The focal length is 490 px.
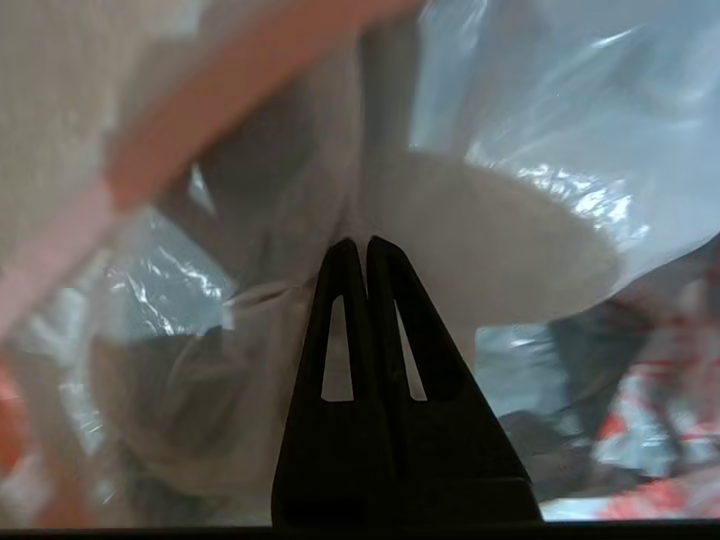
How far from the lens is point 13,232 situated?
386mm

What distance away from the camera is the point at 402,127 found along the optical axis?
15.2cm

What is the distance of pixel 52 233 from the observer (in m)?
0.388

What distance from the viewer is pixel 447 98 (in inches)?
6.03

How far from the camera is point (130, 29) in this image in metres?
0.369

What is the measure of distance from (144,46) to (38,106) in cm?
10.1

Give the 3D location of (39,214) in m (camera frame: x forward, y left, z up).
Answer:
(0.385, 0.269, 0.046)

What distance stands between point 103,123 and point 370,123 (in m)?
0.319

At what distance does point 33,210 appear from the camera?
384mm

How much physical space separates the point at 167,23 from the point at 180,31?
0.011 meters

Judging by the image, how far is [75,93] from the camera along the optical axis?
374mm

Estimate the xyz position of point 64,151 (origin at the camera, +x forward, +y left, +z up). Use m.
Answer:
(0.379, 0.243, 0.097)

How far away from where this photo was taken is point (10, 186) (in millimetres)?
381

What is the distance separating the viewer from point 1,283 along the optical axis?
38.9 cm

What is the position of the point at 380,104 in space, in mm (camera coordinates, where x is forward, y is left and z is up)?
(151, -6, 51)
